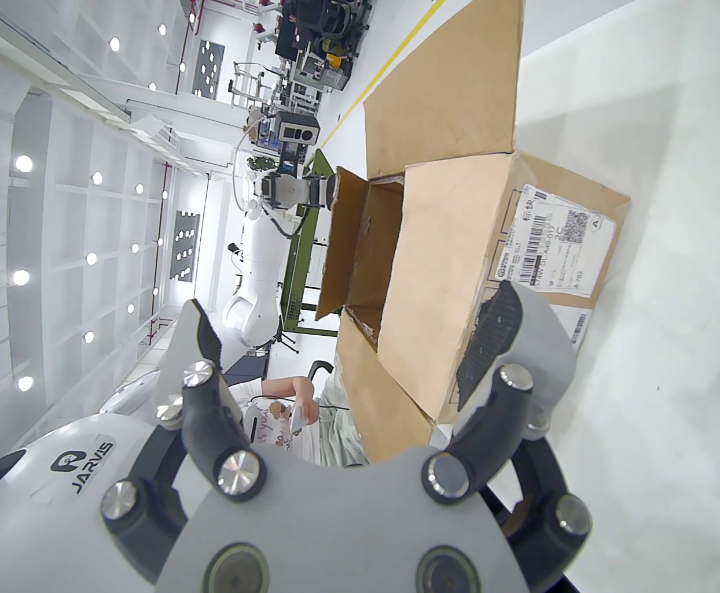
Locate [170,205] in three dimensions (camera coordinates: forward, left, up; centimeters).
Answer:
(640.8, 463.4, 220.9)

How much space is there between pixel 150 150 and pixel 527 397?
25.914 feet

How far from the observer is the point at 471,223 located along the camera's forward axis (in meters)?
0.22

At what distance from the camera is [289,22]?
11.086ft

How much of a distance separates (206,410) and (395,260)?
26.4 centimetres

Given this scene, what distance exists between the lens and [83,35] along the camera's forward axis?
10.466 ft

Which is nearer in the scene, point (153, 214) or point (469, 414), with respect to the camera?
point (469, 414)

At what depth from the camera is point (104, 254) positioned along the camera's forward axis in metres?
4.83

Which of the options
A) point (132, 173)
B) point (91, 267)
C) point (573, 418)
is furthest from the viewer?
point (132, 173)

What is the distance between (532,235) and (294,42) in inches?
197.60

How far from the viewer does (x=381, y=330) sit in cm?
33.9

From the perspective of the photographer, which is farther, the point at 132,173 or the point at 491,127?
the point at 132,173

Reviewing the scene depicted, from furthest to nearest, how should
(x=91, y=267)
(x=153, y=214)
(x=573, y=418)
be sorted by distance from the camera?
(x=153, y=214) → (x=91, y=267) → (x=573, y=418)

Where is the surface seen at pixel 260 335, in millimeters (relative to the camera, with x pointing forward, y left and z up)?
(635, 232, -90)

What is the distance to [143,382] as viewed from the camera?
51.4 centimetres

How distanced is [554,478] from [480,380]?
30mm

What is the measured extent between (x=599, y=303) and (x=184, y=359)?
1.151 feet

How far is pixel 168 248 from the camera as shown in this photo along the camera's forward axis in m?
6.52

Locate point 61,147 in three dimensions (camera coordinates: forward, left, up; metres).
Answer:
(3.554, 4.425, 2.202)

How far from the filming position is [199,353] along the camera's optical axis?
88 mm

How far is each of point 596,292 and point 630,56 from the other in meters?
0.24

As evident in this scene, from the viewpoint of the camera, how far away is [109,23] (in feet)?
11.48

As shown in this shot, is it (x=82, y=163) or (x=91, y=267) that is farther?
(x=91, y=267)
